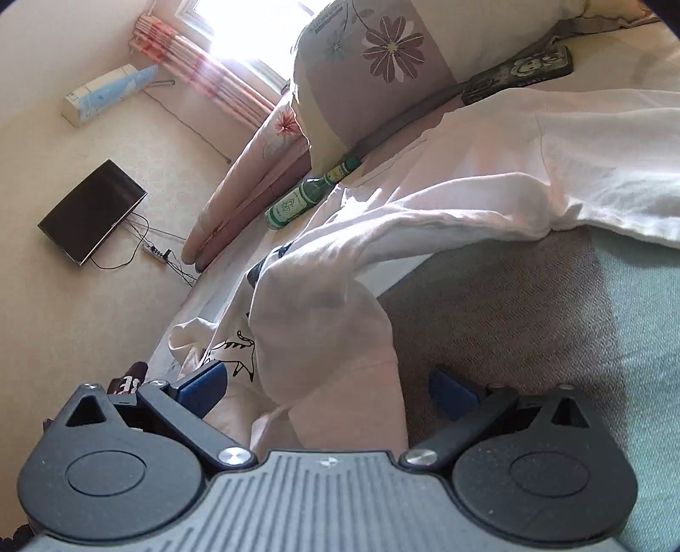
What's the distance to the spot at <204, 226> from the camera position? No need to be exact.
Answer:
1.2 m.
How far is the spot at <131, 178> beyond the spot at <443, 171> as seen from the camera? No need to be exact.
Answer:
Depth difference is 1.6 m.
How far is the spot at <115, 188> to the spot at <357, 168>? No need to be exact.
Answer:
Around 2.0 m, point to point.
